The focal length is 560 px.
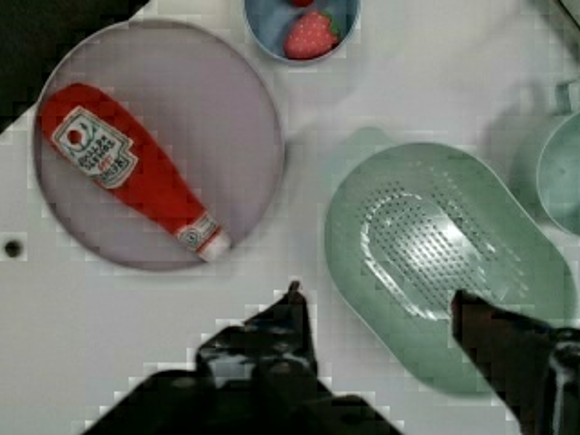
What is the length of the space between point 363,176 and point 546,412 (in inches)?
16.85

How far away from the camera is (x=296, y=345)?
122mm

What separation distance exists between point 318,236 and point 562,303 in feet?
0.772

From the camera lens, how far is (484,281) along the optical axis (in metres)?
0.567

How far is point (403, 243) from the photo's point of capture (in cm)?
56.7

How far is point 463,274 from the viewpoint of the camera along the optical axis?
569 mm

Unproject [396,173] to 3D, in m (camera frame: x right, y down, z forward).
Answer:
(0.104, -0.044, 0.552)

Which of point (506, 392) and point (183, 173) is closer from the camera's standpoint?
point (506, 392)

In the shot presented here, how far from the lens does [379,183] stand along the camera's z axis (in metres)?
0.556

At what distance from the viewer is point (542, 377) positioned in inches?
5.03

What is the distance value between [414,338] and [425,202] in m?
0.135

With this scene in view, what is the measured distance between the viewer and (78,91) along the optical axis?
511 millimetres

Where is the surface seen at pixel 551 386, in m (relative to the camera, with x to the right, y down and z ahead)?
(0.057, 0.037, 0.124)

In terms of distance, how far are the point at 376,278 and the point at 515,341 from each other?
0.425 meters

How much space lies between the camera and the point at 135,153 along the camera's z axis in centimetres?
50.4

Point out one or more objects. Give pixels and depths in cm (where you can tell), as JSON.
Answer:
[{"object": "small blue bowl", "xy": [267, 28]}, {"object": "grey plate", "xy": [232, 100]}, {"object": "strainer", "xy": [443, 263], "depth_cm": 56.9}, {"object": "red ketchup bottle", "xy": [131, 171], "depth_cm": 50.2}]

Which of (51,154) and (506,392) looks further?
(51,154)
